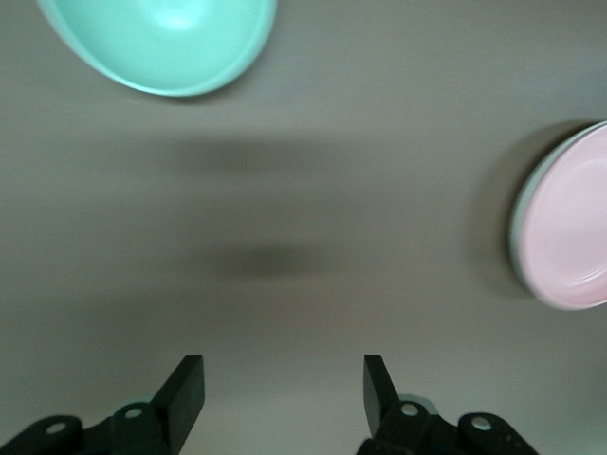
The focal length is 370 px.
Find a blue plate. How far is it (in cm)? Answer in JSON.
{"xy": [169, 47], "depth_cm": 27.3}
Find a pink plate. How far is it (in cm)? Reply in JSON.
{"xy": [560, 220], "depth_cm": 39.1}
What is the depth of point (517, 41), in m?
0.33
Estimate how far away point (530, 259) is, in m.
0.39
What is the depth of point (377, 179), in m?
0.35
